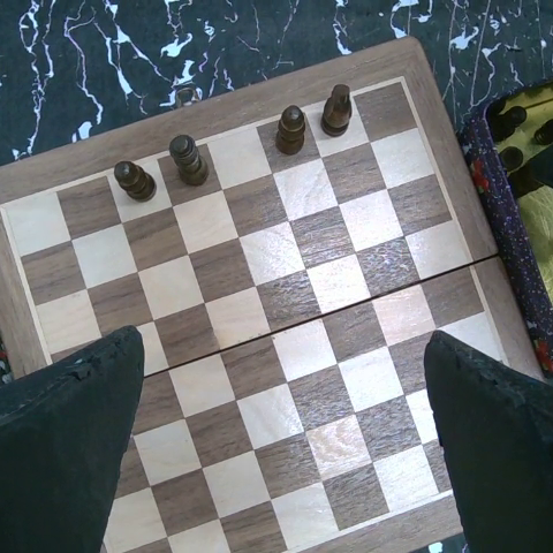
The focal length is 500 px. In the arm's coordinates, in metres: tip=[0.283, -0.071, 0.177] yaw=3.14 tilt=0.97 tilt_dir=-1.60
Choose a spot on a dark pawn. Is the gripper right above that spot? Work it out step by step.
Dark pawn: pixel (192, 167)
Going straight down, the gripper lands at: (274, 334)
Gap right in the image ≈ -0.044 m
Gap up in the image ≈ 0.088 m
Image right, in the arm's axes = (cos(yaw), sin(yaw)) = (cos(3.14), sin(3.14)) = (-1.000, 0.002)
Image up, in the arm's axes = (-sin(yaw), cos(yaw)) = (-0.002, -1.000)
Move = gap right × image right + gap up × image up = -0.044 × (-1.000, 0.002) + 0.088 × (-0.002, -1.000) = (0.044, -0.088) m
Target = tip + move = (0.283, -0.071) + (0.044, -0.088) = (0.327, -0.159) m
Length of the move = √(0.044² + (-0.088)²) = 0.098 m
Lined up (within 0.02 m)? 0.098 ≥ 0.02, so no
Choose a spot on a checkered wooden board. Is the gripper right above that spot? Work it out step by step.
Checkered wooden board: pixel (308, 230)
Going straight down, the gripper lands at: (274, 334)
Gap right in the image ≈ 0.019 m
Gap up in the image ≈ 0.059 m
Image right, in the arm's axes = (cos(yaw), sin(yaw)) = (cos(3.14), sin(3.14)) = (-1.000, 0.002)
Image up, in the arm's axes = (-sin(yaw), cos(yaw)) = (-0.002, -1.000)
Move = gap right × image right + gap up × image up = 0.019 × (-1.000, 0.002) + 0.059 × (-0.002, -1.000) = (-0.019, -0.059) m
Target = tip + move = (0.283, -0.071) + (-0.019, -0.059) = (0.264, -0.130) m
Length of the move = √((-0.019)² + (-0.059)²) = 0.062 m
Lined up (within 0.02 m)? 0.062 ≥ 0.02, so no
